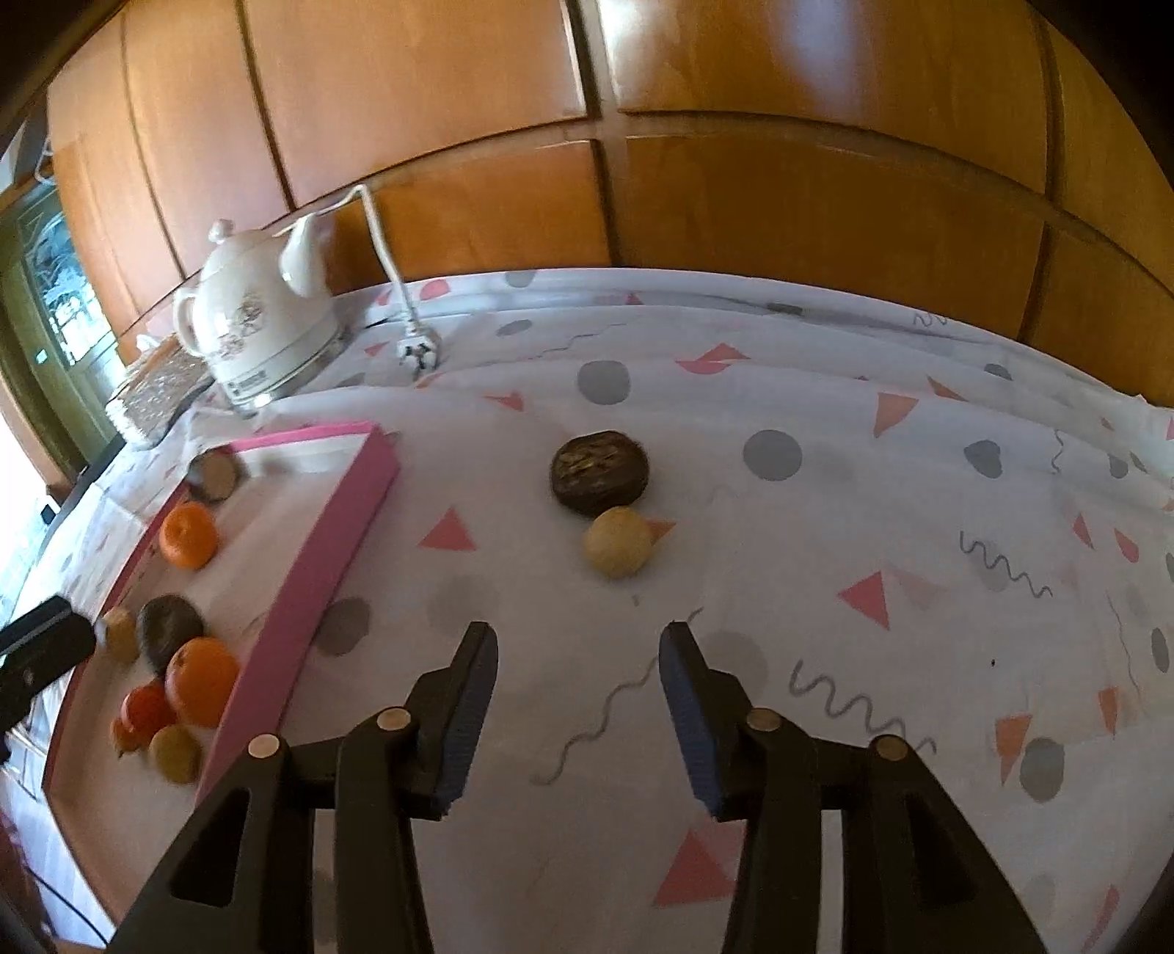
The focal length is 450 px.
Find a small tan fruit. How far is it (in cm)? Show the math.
Pixel: (618, 541)
Opposite edges: (597, 572), (640, 515)
Size in the image = √((640 - 597)² + (572 - 515)²) = 71 px
Physical size ≈ 2.7 cm
Distance from the camera = focal length · physical size / size in the image = 450 · 2.7 / 71 = 17.1 cm
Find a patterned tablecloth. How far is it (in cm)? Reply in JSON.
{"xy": [881, 514], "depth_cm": 17.6}
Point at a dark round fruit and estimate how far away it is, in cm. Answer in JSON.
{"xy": [600, 474], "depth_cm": 18.9}
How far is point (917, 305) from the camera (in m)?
0.264
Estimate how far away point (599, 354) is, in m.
0.285
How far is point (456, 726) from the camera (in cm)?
7.8
